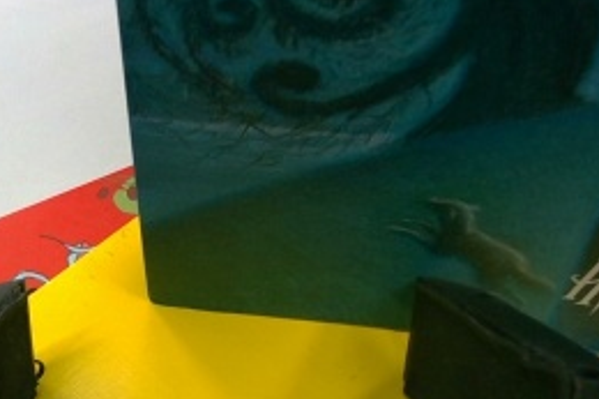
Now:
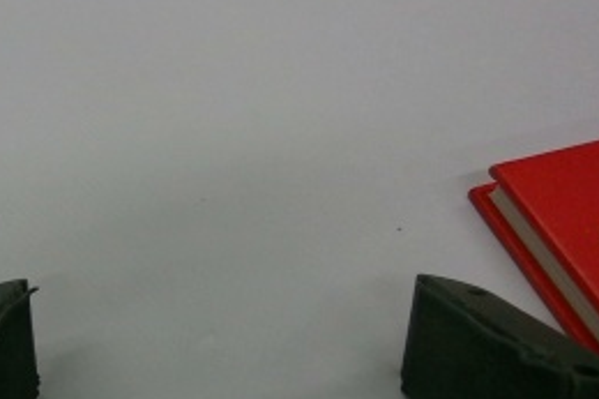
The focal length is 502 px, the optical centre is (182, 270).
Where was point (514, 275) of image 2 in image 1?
out of view
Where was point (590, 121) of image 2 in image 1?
[53, 191]
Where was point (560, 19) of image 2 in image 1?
[63, 108]
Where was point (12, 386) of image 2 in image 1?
on the gripper
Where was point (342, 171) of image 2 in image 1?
out of view
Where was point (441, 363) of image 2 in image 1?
on the gripper
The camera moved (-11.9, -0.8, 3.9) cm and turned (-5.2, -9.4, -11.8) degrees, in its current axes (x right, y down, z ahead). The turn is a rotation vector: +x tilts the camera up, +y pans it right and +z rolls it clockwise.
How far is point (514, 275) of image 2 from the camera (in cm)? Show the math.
Same point in image 1: out of view, so can't triangulate
Estimated depth ≈ 11.2 cm
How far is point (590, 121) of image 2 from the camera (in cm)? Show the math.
Same point in image 1: (53, 191)
Lens distortion: small
Corrected for the turn = (53, 191) rotated by (5.2, 9.4, 11.8) degrees = (159, 130)
Parallax in x = 159 - 590 = -431 px
Pixels from centre = 159 - 182 = -23 px
Depth = (focal length × move right - pixels from centre × move ahead) / parallax = (502 × (-11.9) - (-23) × 3.9) / (-431) = (-5973.8 - (-89.7)) / (-431) = -5884.1 / (-431) = 13.7 cm
